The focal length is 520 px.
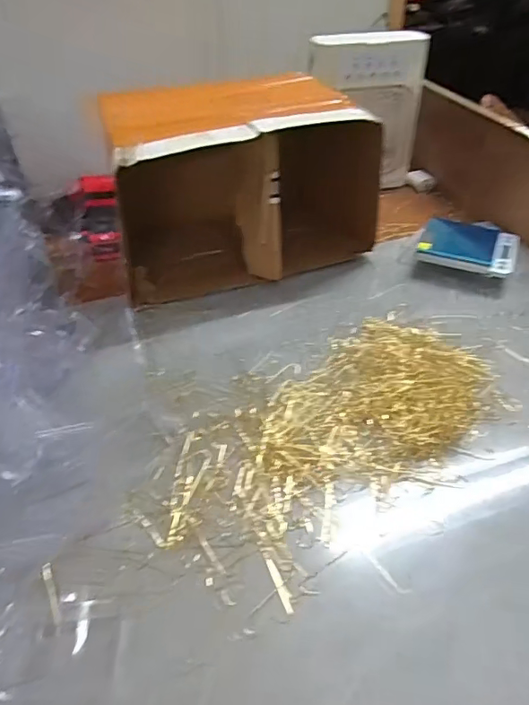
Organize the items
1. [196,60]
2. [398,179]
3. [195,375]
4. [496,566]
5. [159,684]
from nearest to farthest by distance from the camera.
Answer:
[159,684] → [496,566] → [195,375] → [196,60] → [398,179]

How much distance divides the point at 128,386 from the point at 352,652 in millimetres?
339

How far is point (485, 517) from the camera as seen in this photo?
451mm

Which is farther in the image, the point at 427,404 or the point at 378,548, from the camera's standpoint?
the point at 427,404

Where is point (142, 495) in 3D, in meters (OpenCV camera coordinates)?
(-0.110, 0.128, 0.476)

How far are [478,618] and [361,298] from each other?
41.1 cm

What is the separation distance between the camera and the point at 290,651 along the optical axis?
1.247ft

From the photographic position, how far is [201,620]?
1.296 ft

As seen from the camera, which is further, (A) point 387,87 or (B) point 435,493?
(A) point 387,87

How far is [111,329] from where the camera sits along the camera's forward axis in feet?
2.101

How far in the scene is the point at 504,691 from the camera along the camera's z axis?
1.170 ft

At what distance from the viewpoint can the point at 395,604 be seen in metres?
0.397

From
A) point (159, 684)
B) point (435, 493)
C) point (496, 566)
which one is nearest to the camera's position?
point (159, 684)

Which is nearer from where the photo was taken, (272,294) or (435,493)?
(435,493)

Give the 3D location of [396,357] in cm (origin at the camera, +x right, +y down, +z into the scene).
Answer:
(14.5, 0.5, 56.7)

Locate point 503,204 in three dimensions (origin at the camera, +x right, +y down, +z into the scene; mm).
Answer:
(411, -254, 878)

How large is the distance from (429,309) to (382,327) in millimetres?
109

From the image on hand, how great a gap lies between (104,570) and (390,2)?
1113 millimetres

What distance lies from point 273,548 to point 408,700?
0.456 ft

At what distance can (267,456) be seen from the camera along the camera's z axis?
1.646ft

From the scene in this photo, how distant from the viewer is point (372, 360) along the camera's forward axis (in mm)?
573

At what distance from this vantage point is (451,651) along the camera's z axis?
373 mm

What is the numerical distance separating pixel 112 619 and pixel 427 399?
34.0 centimetres
